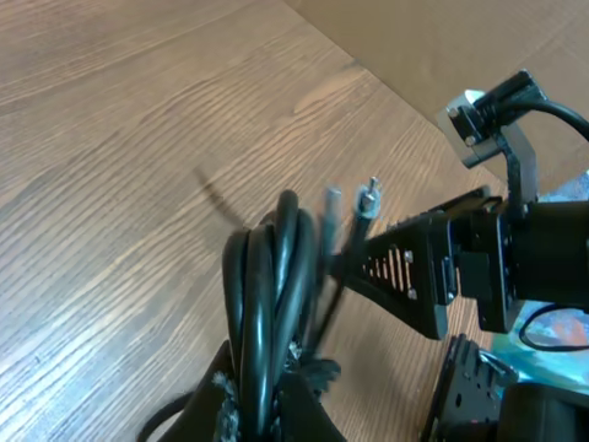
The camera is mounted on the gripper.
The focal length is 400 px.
**How far off is the surface at (x=183, y=158) from the surface at (x=536, y=141)?**
The surface at (x=536, y=141) and the surface at (x=183, y=158) sit about 624 millimeters from each other.

**How far off is the surface at (x=146, y=150) from the surface at (x=436, y=348)?**
The surface at (x=436, y=348) and the surface at (x=146, y=150) sit about 435 millimeters from each other.

**How far off is the surface at (x=210, y=204) from the surface at (x=471, y=330)?**
The surface at (x=471, y=330) and the surface at (x=210, y=204) sit about 392 millimeters from each other.

**Which sits closer to the camera, the surface at (x=536, y=141) or the surface at (x=146, y=150), in this frame?**
Between the surface at (x=536, y=141) and the surface at (x=146, y=150), the lens is nearest to the surface at (x=146, y=150).

**How do the surface at (x=471, y=330) and the surface at (x=210, y=204) compare, which is closer to the camera?**
Of the two, the surface at (x=471, y=330) and the surface at (x=210, y=204), the one nearest the camera is the surface at (x=210, y=204).

**Which is closer: the surface at (x=91, y=352), the surface at (x=436, y=348)?**
Between the surface at (x=436, y=348) and the surface at (x=91, y=352), the nearer to the camera turns out to be the surface at (x=91, y=352).

